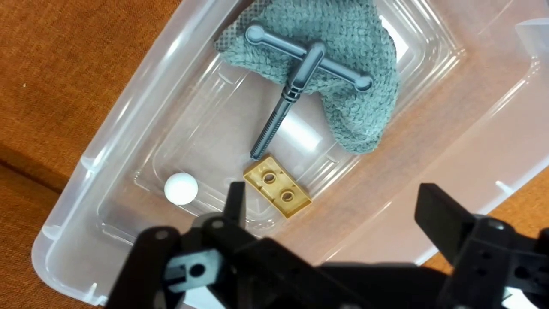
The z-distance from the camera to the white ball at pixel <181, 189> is 36.0 cm.
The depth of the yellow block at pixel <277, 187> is 36.9 cm.
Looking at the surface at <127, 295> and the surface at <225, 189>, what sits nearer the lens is the surface at <127, 295>.
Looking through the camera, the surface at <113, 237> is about 30.2 cm away.
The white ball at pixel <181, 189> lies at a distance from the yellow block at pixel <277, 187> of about 11.1 cm.
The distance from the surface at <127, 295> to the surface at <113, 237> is 25.3 cm.
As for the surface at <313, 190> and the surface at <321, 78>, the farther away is the surface at <313, 190>.
